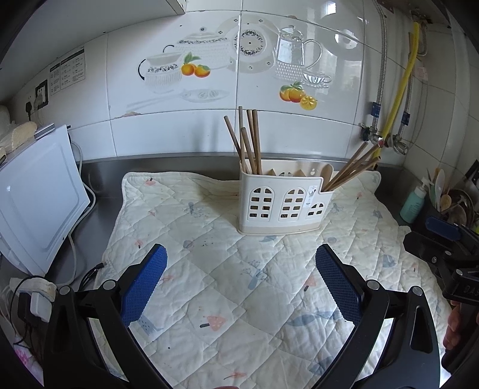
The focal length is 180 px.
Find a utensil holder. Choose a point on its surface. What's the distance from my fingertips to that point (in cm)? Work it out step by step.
Where the fingertips would meet: at (240, 241), depth ≈ 13.1 cm
Utensil holder: at (286, 201), depth ≈ 33.6 cm
Forward = object depth - fingertip depth = 33.6 - 13.1 = 20.5 cm
Right of the fingertips ≈ 8.5 cm
Down from the fingertips ≈ -1.9 cm
Total distance = √(forward² + right² + down²) = √(20.5² + 8.5² + (-1.9)²) = 22.3 cm
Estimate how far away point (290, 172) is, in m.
0.371
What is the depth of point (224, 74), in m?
0.344
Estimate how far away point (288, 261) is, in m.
0.322
